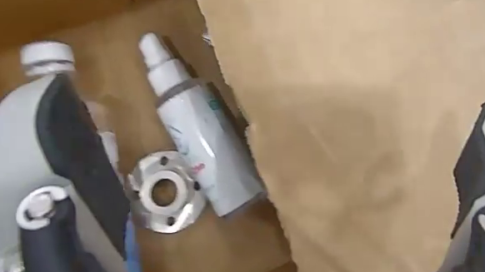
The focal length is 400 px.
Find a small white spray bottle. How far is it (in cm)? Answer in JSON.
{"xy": [188, 136], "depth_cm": 26.5}
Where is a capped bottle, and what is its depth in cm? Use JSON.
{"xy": [47, 56], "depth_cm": 25.1}
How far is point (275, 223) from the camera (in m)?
0.290
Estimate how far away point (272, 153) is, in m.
0.177
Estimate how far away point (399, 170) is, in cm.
16.2
